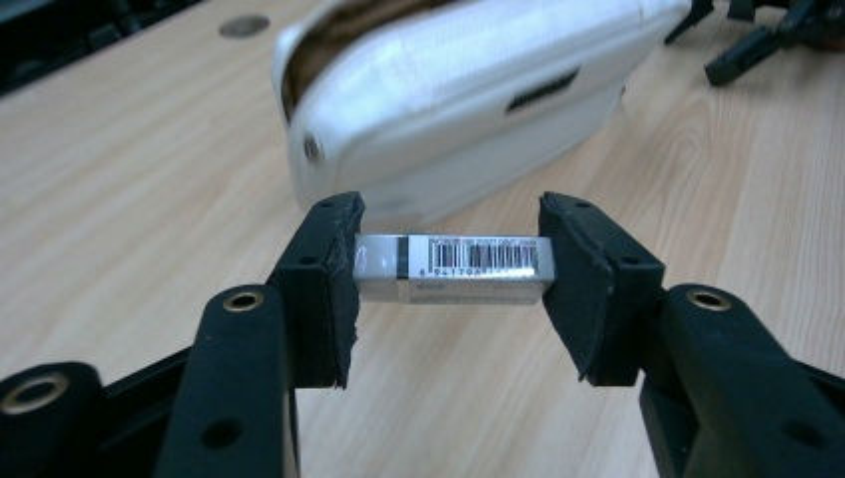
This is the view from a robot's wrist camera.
true distance the barcode label located at column 453, row 269 to the pouch located at column 469, row 94 = 10 cm.
